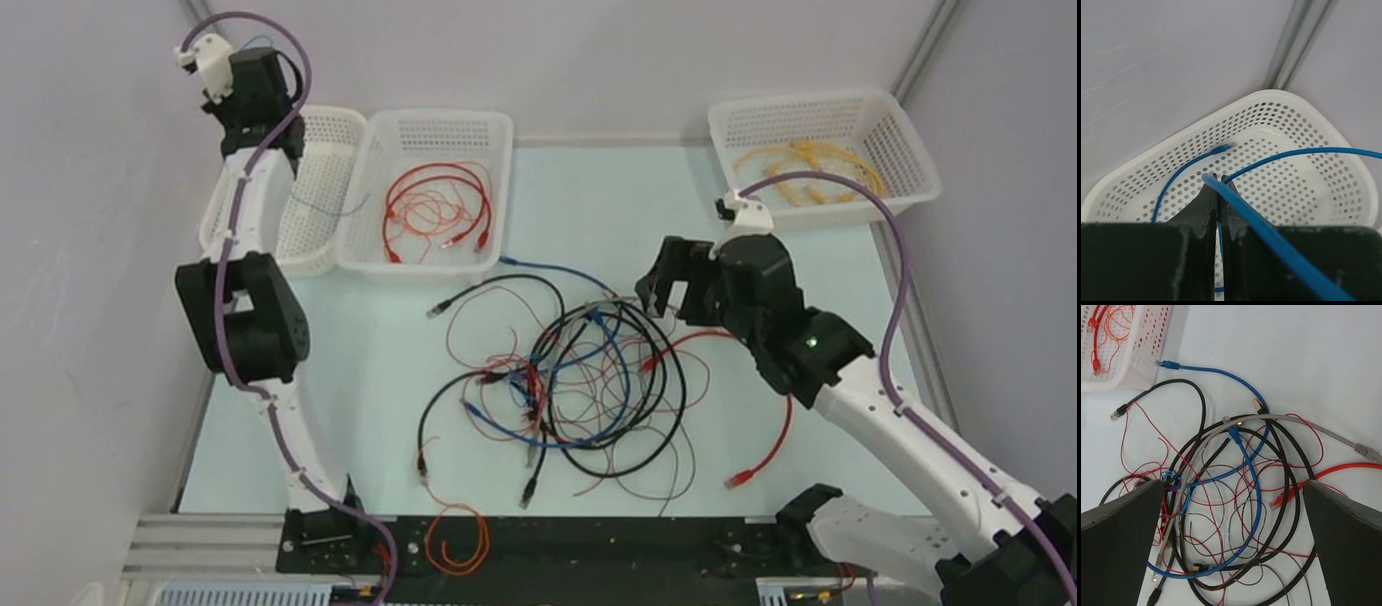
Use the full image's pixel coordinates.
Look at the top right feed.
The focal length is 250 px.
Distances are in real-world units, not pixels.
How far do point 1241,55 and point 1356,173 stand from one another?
0.22m

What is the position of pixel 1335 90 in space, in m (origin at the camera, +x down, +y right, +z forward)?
(-0.077, 0.132, 0.316)

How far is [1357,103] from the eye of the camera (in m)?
0.30

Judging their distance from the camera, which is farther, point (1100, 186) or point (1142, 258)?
point (1100, 186)

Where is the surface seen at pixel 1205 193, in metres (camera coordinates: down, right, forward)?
(0.019, -0.012, 0.111)

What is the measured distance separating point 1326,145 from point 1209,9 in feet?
0.83

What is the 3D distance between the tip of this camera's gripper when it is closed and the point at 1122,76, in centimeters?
11.3

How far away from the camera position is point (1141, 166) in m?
0.30

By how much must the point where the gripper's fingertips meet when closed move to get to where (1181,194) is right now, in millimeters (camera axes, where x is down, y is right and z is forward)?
(47, -68, 219)

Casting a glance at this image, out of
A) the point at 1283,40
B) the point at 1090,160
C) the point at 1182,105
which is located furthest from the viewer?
the point at 1283,40

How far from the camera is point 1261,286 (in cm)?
3.0

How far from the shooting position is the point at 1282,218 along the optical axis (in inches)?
14.70

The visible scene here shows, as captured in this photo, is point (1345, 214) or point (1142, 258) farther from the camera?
point (1345, 214)

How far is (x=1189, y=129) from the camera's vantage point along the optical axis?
32.0 cm

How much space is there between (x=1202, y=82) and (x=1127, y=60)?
0.10m

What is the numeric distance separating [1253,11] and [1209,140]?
0.19 meters

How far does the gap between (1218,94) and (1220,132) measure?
0.07 meters

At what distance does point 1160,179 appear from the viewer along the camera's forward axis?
0.36m

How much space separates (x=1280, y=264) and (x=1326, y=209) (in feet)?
1.26

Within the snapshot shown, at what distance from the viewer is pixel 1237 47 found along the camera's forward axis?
257 millimetres

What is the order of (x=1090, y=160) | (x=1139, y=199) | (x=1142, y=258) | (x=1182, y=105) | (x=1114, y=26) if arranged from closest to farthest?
1. (x=1142, y=258)
2. (x=1114, y=26)
3. (x=1090, y=160)
4. (x=1182, y=105)
5. (x=1139, y=199)

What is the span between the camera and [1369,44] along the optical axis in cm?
25.0

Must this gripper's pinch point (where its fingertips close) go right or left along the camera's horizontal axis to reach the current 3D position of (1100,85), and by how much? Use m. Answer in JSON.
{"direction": "left", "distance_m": 0.090}

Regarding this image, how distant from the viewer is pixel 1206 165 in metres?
0.39

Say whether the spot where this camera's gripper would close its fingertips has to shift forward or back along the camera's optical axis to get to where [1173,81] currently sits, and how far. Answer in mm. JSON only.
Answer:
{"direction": "forward", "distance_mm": 83}

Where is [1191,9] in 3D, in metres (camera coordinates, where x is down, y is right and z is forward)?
(-0.103, -0.030, 0.178)
